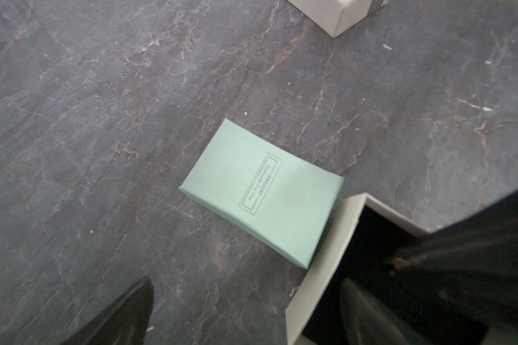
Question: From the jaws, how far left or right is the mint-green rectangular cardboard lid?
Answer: right 15 millimetres

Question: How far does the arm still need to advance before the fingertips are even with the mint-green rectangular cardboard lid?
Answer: 28 millimetres

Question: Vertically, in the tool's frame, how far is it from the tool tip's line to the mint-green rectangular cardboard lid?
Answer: up 30 millimetres

